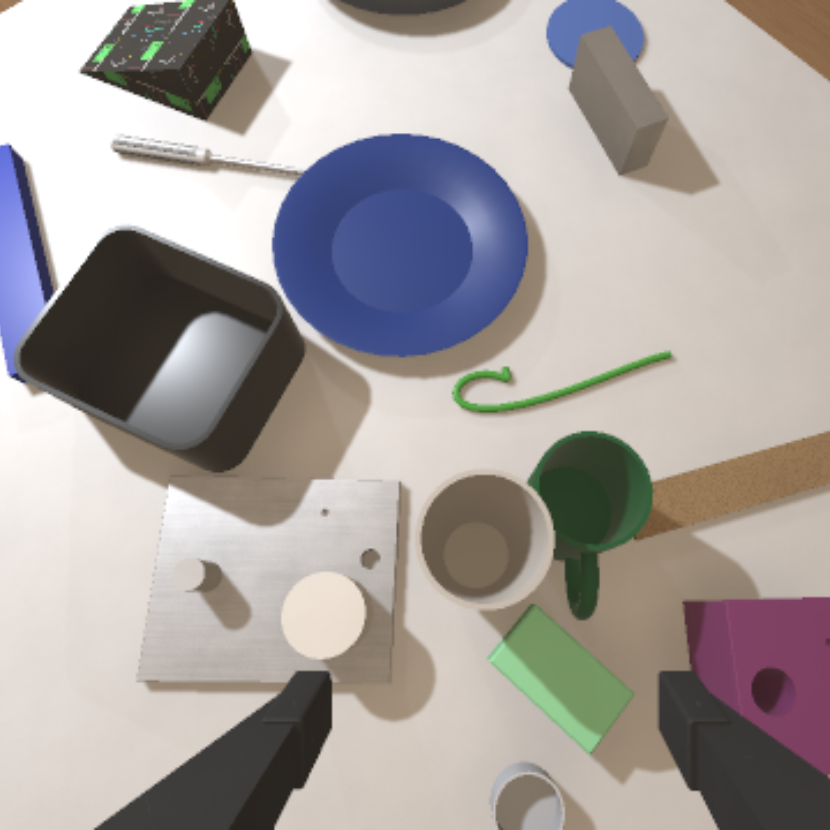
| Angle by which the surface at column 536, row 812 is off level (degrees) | 0 deg |
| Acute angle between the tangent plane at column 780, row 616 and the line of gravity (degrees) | 90 deg |
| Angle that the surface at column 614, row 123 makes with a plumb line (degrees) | 0 deg |
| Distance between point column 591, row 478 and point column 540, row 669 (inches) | 5.1in |
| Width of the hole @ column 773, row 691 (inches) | 1.0in |
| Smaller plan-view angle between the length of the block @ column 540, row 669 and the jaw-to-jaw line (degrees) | 41 deg |
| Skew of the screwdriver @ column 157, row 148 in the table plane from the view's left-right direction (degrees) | 10 deg |
